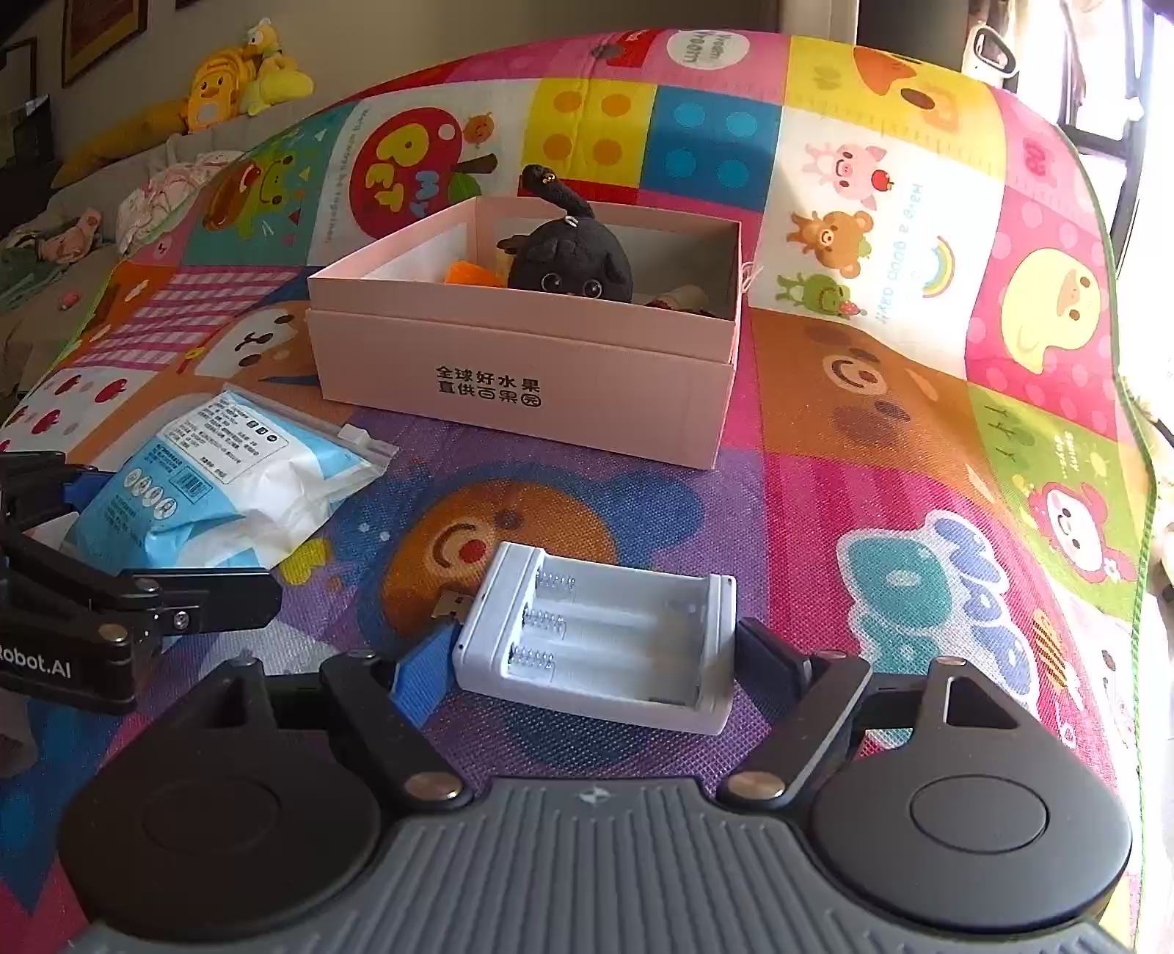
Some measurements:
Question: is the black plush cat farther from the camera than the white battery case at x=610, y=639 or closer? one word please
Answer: Farther

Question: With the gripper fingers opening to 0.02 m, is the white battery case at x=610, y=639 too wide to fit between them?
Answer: Yes

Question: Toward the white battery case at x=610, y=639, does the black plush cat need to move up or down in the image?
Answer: Down

